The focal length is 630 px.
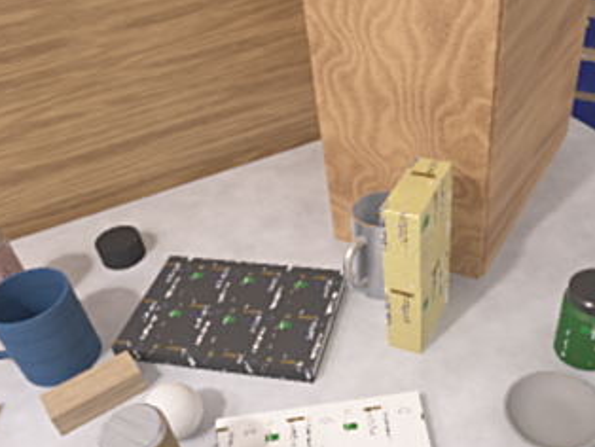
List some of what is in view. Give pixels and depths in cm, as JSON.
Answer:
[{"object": "box", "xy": [417, 252], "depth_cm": 58.2}]

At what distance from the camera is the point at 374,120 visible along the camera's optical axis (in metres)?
0.702

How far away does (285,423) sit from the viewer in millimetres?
606

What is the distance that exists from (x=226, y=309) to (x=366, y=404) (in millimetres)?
215

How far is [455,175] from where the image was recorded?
0.681 m

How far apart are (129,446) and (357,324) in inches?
12.57

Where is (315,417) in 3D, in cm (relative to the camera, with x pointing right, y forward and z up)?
(1.7, 60.6, -19.2)

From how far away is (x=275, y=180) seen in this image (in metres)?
0.982

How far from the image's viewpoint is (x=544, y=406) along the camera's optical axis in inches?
23.11

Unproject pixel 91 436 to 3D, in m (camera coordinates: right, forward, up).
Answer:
(-0.211, 0.646, -0.220)

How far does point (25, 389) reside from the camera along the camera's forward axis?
713 millimetres

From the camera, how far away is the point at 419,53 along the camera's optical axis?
62.7cm

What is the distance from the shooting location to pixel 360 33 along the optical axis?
65.2 cm
